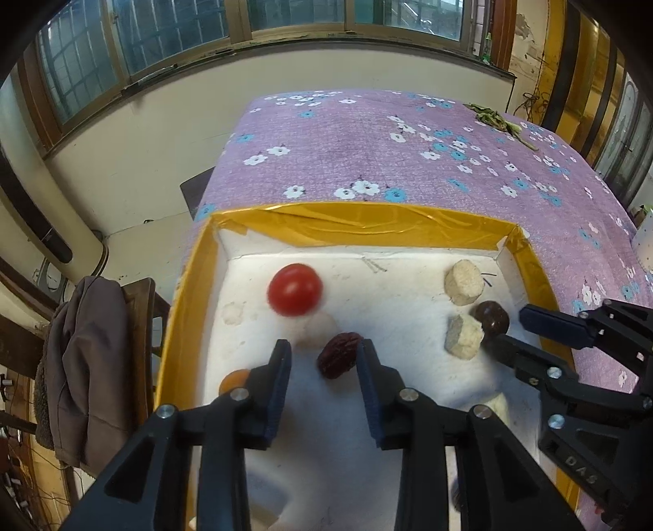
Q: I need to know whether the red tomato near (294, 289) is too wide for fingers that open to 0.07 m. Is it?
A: No.
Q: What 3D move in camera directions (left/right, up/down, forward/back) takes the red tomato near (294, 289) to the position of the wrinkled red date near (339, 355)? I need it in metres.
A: 0.024 m right, 0.034 m down, 0.009 m back.
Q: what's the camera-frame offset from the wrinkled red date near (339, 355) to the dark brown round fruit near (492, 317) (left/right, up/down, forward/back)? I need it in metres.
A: 0.097 m right, 0.015 m up, 0.005 m forward.
